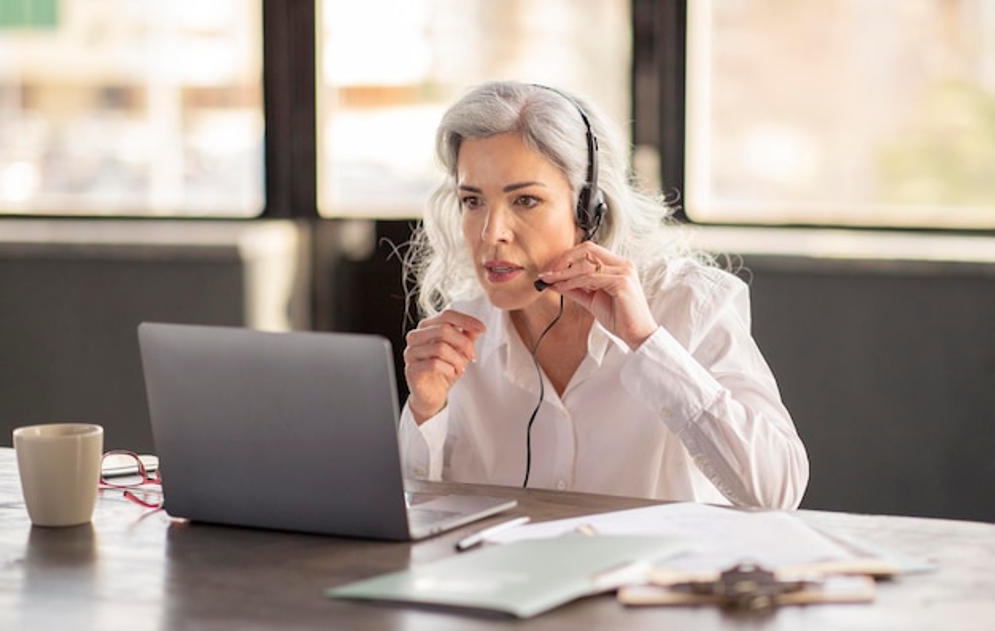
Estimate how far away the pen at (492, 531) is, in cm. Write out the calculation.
Opposite edges: (455, 549), (527, 516)
Real size across the view ~ 7.6 cm
Apparent size = sqrt((527 - 455)**2 + (549 - 516)**2) = 79 px
Focal length ~ 2480 px
Depth = focal length * real size / apparent size = 2480 * 7.6 / 79 = 238.6 cm
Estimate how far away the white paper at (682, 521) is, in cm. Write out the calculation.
Opposite edges: (487, 539), (833, 539)
Real size across the view ~ 33.1 cm
Apparent size = 833 - 487 = 346 px
Depth = focal length * real size / apparent size = 2480 * 33.1 / 346 = 237.2 cm
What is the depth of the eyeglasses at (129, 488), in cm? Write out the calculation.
Opposite edges: (98, 479), (163, 505)
Real size across the view ~ 7.8 cm
Apparent size = sqrt((163 - 98)**2 + (505 - 479)**2) = 70 px
Depth = focal length * real size / apparent size = 2480 * 7.8 / 70 = 276.3 cm
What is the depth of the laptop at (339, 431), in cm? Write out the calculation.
Opposite edges: (161, 480), (514, 502)
Real size across the view ~ 34.3 cm
Apparent size = sqrt((514 - 161)**2 + (502 - 480)**2) = 354 px
Depth = focal length * real size / apparent size = 2480 * 34.3 / 354 = 240.3 cm
